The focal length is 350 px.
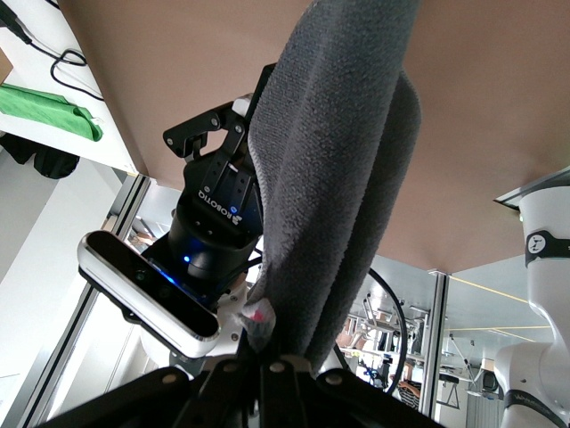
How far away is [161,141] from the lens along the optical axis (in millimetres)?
924

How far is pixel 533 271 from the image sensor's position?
2.078ft

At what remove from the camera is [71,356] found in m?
1.02

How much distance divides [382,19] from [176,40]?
547mm

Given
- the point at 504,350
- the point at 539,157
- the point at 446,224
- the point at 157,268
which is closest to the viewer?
the point at 157,268

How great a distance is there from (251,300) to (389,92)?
0.10m

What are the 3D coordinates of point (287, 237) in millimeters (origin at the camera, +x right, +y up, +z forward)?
(0, -9, 145)

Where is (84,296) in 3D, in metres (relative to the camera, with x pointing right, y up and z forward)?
(-0.622, -0.248, 1.047)

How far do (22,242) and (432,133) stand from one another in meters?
2.45

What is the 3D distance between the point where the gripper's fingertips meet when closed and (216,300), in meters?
0.17

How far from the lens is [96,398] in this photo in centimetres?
10.1

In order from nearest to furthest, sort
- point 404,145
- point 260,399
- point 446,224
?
point 260,399
point 404,145
point 446,224

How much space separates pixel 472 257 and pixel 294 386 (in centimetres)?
112.3

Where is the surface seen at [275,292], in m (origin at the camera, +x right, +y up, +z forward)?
(-0.005, -0.033, 0.148)

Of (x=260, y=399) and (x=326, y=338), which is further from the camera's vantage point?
(x=326, y=338)

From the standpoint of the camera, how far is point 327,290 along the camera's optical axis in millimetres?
149

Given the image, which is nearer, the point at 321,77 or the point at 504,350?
the point at 321,77

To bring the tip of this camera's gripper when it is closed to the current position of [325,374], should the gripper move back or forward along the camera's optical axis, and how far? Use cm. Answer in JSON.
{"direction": "back", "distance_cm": 5.2}

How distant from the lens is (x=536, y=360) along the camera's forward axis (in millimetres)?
591

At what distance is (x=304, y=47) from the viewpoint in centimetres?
14.9

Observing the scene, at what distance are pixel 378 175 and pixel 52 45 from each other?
0.80 m

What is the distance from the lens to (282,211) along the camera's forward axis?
14.7cm

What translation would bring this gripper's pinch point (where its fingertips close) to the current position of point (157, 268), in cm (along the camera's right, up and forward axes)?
(-9.4, 1.7, 11.2)

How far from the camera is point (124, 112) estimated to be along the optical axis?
2.753 feet

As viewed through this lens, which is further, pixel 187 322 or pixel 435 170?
pixel 435 170

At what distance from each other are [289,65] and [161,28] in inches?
20.36

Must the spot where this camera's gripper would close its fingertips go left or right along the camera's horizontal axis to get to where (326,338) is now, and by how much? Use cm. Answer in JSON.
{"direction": "right", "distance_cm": 2.9}
